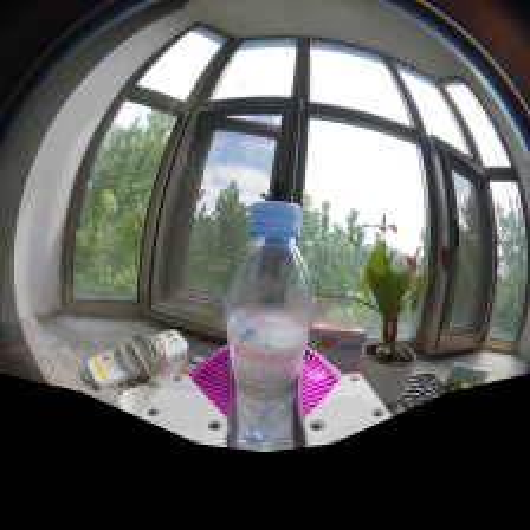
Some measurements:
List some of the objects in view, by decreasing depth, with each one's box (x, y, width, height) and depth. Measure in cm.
- white cardboard box: [310, 322, 57, 52]; 45.4 cm
- potted plant: [341, 215, 109, 192]; 39.1 cm
- white power strip: [88, 329, 101, 59]; 31.9 cm

